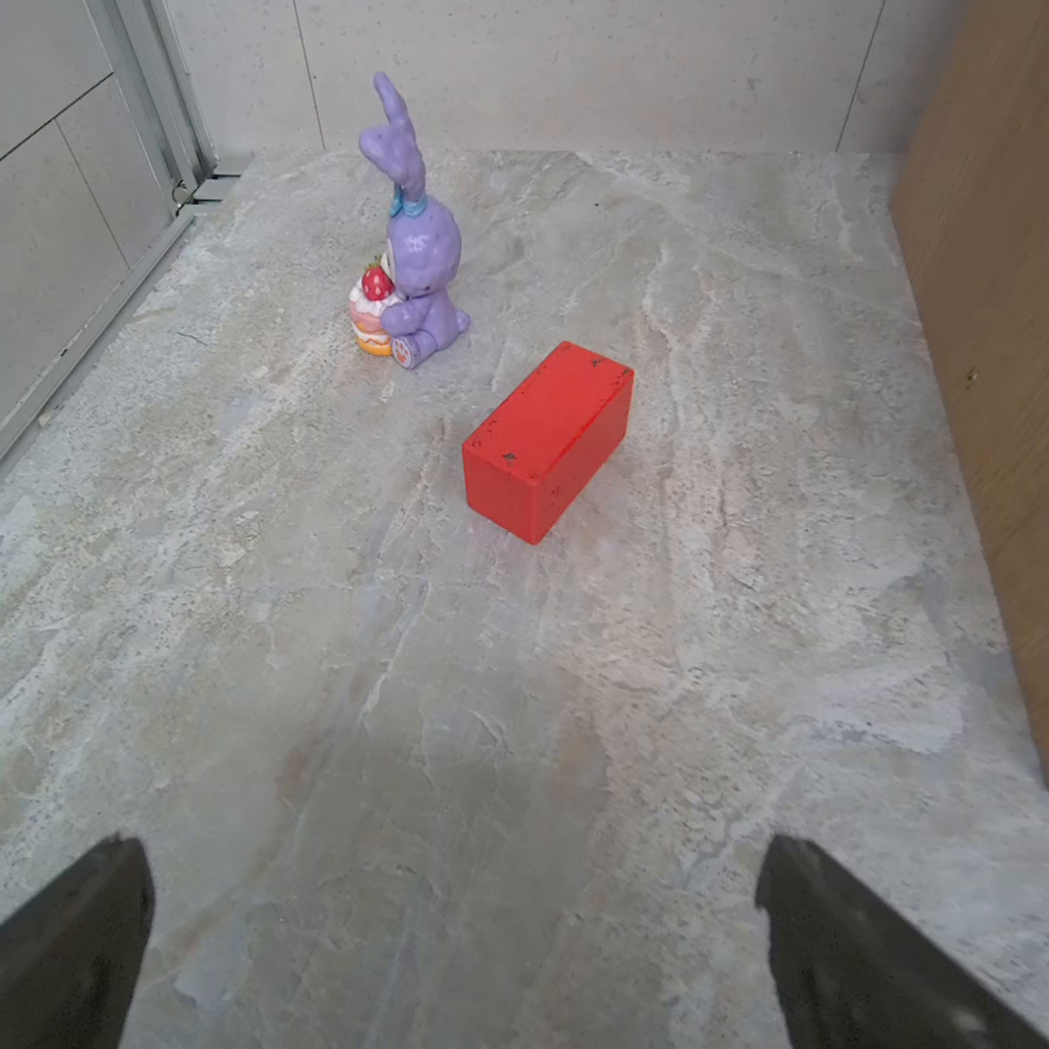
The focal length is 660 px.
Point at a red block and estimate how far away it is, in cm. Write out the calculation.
Position in the image: (553, 430)
Endpoints: (484, 514), (609, 359)
Size in pixels = sqrt((609 - 484)^2 + (514 - 359)^2) = 199 px
Real size: about 6.2 cm
Depth = focal length * real size / size in pixels = 660 * 6.2 / 199 = 20.6 cm
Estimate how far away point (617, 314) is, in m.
0.28
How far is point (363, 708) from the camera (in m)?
0.18
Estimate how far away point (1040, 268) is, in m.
0.19
